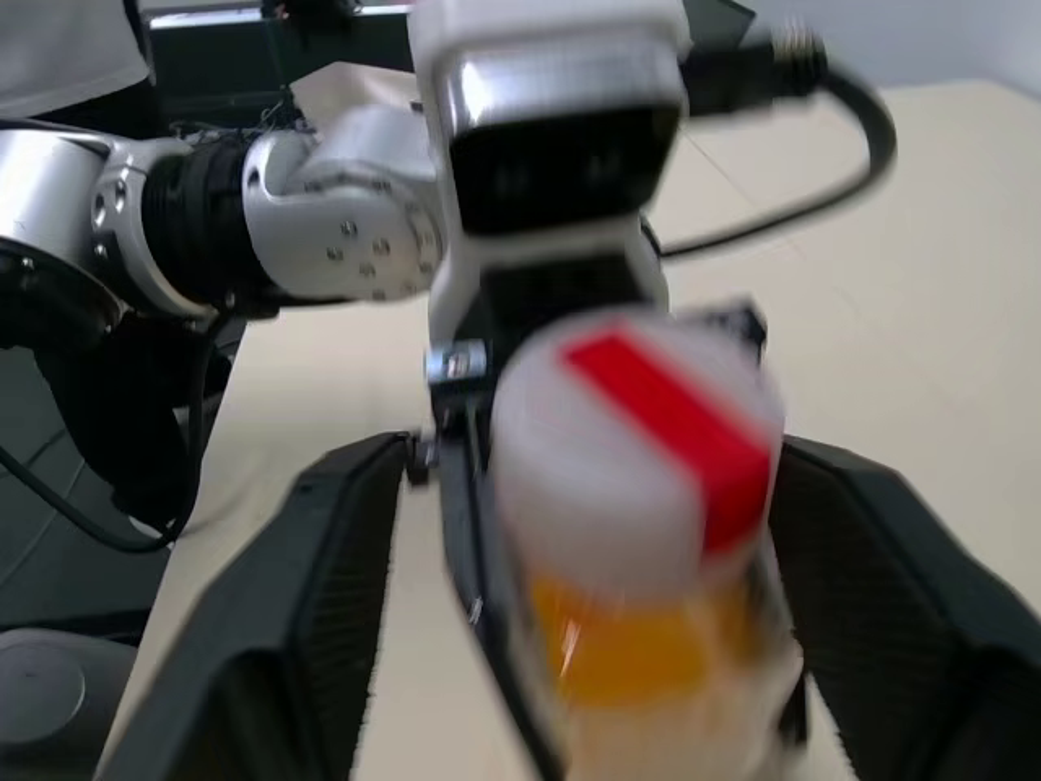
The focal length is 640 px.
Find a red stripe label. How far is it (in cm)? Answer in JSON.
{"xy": [724, 459], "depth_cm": 8.3}
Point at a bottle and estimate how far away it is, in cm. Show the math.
Pixel: (638, 422)
Opposite edges: (512, 556), (768, 539)
Apparent span = sqrt((768 - 512)^2 + (556 - 539)^2) = 257 px
True span ≈ 3.7 cm
Depth = focal length * true span / apparent span = 640 * 3.7 / 257 = 9.2 cm
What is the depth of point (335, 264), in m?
0.235
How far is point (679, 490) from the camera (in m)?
0.080
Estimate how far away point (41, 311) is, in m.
0.238
